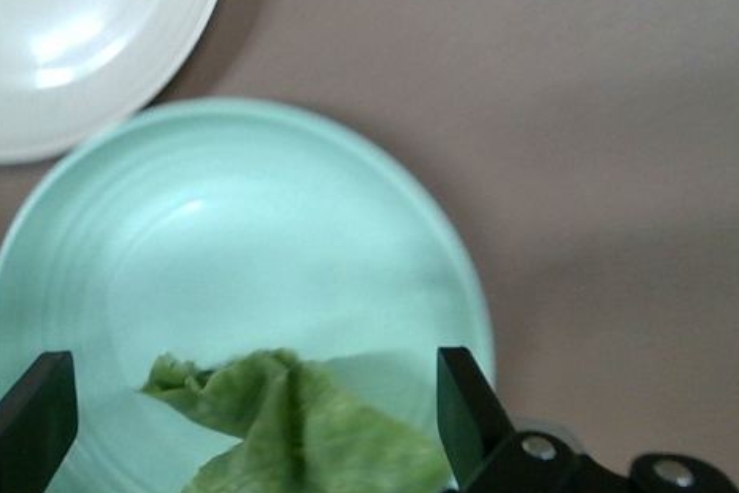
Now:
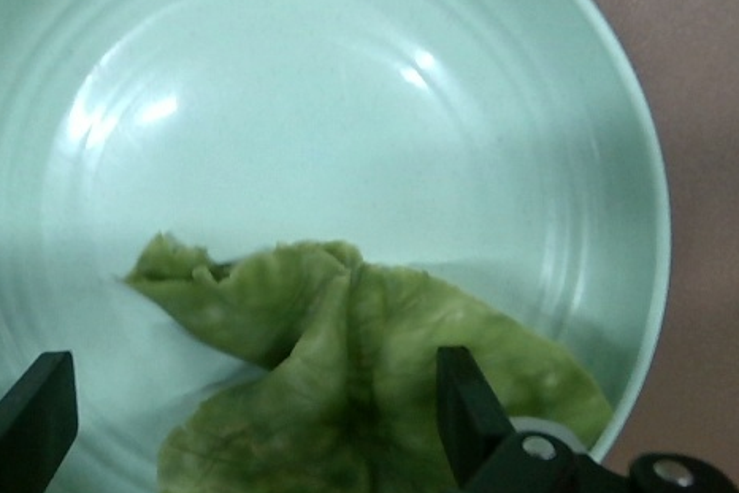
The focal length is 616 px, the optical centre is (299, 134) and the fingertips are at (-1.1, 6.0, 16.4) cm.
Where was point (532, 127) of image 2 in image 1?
[400, 262]
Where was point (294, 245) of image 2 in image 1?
[251, 355]
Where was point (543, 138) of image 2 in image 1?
[407, 268]
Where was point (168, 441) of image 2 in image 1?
out of view
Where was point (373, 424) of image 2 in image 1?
[309, 474]
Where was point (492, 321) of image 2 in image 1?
[363, 410]
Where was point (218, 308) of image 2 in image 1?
[204, 404]
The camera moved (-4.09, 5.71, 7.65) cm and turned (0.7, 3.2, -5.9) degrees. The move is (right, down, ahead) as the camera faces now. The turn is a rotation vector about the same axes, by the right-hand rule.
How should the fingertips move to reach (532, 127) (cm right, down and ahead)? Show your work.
In image 1: (400, 262)
Lens distortion: small
Corrected for the turn = (400, 262) rotated by (-0.7, -3.2, 5.9) degrees = (351, 277)
Shift in x = 351 - 532 = -181 px
Pixels from centre = 351 - 299 = 52 px
Depth = (focal length * move right - pixels from centre * move ahead) / shift = (616 * (-4.09) - 52 * 7.65) / (-181) = (-2519.44 - 397.8) / (-181) = -2917.24 / (-181) = 16.1 cm
Right of the camera = (x - centre x) * depth / focal length = (532 - 299) * 16.1 / 616 = 6.1 cm
Down from the camera = (y - centre y) * depth / focal length = (127 - 134) * 16.1 / 616 = -0.2 cm
Offset = (right, down, depth) - fingertips = (6.1, -0.2, 16.1) - (-1.1, 6.0, 16.4) = (7.2, -6.2, -0.3) cm
Between the fingers? no
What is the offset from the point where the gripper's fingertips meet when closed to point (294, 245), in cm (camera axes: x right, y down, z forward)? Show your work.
In image 1: (251, 355)
Lens distortion: small
Corrected for the turn = (251, 355) rotated by (-0.7, -3.2, 5.9) degrees = (193, 357)
Shift in y = 357 - 245 = 112 px
Pixels from centre = 357 - 134 = 223 px
Depth = (focal length * move down - pixels from centre * move ahead) / shift = (616 * 5.71 - 223 * 7.65) / 112 = (3517.36 - 1705.95) / 112 = 1811.41 / 112 = 16.2 cm
Right of the camera = (x - centre x) * depth / focal length = (294 - 299) * 16.2 / 616 = -0.1 cm
Down from the camera = (y - centre y) * depth / focal length = (245 - 134) * 16.2 / 616 = 2.9 cm
Offset = (right, down, depth) - fingertips = (-0.1, 2.9, 16.2) - (-1.1, 6.0, 16.4) = (1.0, -3.1, -0.2) cm
Between the fingers? no
